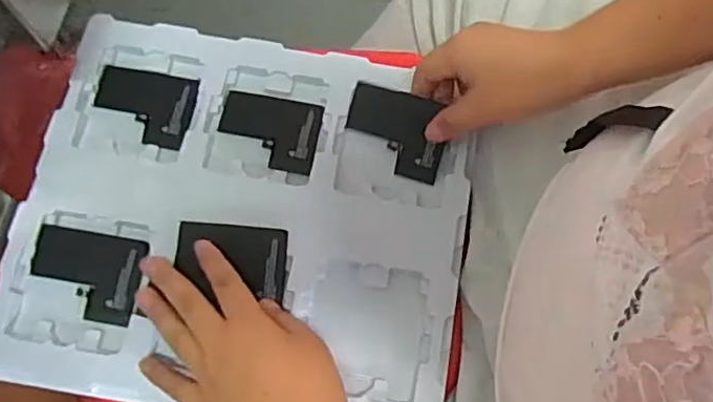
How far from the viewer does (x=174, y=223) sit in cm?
44.8

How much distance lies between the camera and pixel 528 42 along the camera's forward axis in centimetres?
39.4

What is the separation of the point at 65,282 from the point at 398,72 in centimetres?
29.0

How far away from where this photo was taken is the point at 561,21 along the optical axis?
46.9 centimetres

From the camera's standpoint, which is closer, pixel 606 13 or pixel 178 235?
pixel 606 13

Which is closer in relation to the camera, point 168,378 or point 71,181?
point 168,378

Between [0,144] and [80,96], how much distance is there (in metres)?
0.552

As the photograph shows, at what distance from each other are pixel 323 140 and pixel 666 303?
321mm

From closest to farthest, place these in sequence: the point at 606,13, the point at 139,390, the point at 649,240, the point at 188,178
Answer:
the point at 649,240
the point at 606,13
the point at 139,390
the point at 188,178

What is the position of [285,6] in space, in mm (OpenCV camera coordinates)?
(-126, -346, 1112)

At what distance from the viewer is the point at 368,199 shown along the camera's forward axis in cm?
46.2

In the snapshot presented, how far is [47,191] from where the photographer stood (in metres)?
0.457

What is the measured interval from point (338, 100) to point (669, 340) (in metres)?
0.336

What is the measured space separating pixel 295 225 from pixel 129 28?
0.214 meters

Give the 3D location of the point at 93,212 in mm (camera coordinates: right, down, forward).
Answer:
(-189, 8, 456)

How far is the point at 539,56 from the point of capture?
385 mm

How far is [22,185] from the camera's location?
0.958 metres

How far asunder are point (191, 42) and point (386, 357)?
0.948 feet

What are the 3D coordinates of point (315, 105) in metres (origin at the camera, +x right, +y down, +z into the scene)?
(-0.032, -0.075, 0.488)

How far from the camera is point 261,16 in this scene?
3.620 ft

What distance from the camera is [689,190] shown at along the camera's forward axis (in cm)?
25.5

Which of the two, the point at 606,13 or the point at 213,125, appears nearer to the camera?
the point at 606,13

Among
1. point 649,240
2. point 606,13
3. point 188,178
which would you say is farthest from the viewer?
point 188,178
